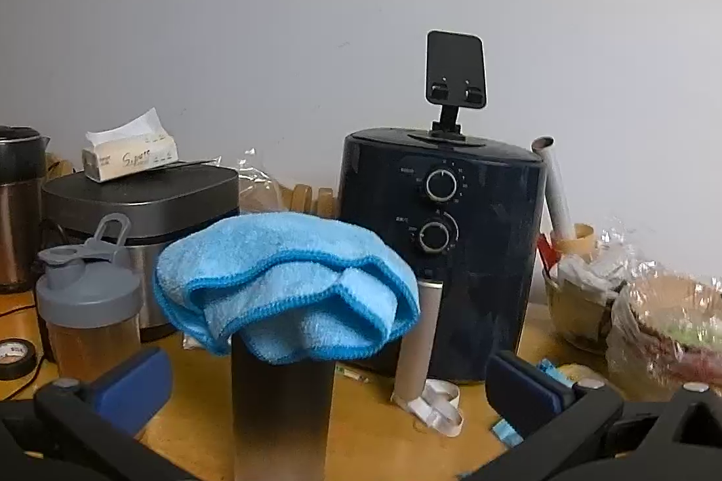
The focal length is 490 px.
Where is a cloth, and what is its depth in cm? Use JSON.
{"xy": [304, 286], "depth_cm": 23.5}
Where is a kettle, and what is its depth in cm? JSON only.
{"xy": [2, 161], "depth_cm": 63.7}
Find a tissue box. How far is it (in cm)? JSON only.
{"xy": [126, 155], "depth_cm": 61.3}
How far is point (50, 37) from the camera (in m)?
1.094
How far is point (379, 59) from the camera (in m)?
0.916
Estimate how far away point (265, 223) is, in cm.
28.4
